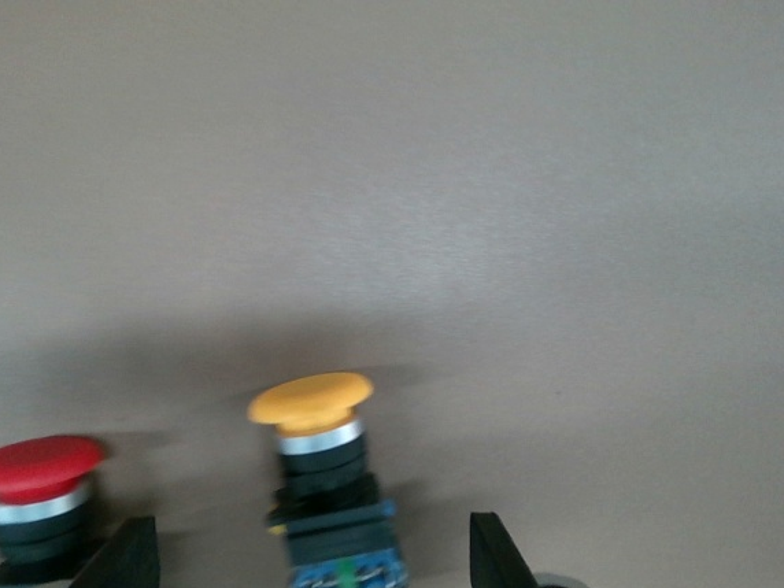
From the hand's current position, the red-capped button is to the left.
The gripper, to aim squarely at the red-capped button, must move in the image up.
